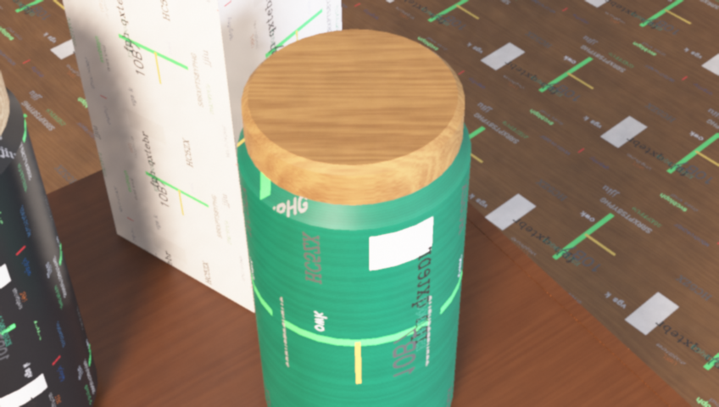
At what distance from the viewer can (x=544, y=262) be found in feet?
3.665

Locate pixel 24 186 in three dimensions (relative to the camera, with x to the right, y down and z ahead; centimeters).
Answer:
(-9.9, -0.5, 34.3)

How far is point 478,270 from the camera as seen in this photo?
47.6 cm

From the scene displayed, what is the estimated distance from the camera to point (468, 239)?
488 millimetres

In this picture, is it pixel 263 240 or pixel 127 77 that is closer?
pixel 263 240

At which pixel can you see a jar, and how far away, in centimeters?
(355, 220), 32.1 centimeters

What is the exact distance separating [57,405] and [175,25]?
0.136 meters

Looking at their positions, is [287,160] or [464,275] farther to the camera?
[464,275]

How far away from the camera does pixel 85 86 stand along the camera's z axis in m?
0.434

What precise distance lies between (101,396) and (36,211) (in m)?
0.106

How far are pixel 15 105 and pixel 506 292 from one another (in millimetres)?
211

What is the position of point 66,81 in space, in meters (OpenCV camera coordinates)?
(-0.331, -0.137, 1.318)

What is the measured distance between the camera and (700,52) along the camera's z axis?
1340 mm

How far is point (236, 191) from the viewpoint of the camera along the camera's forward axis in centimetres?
41.4

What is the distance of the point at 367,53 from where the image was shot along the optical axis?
0.343 meters

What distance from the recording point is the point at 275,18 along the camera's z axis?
1.266 ft

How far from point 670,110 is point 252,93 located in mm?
1011

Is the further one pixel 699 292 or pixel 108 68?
pixel 699 292
